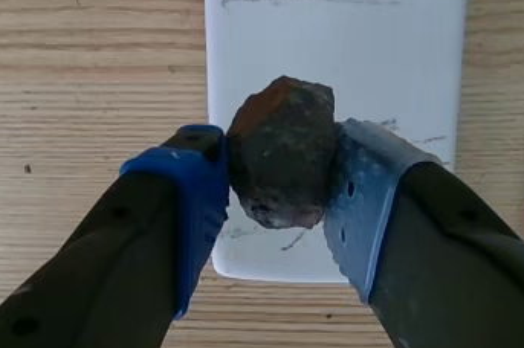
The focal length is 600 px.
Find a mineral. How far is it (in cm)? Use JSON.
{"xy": [281, 151], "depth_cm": 12.5}
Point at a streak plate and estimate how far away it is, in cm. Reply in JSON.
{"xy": [339, 31], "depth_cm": 14.3}
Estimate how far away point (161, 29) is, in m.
0.160
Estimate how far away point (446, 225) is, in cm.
9.5
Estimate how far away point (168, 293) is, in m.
0.115
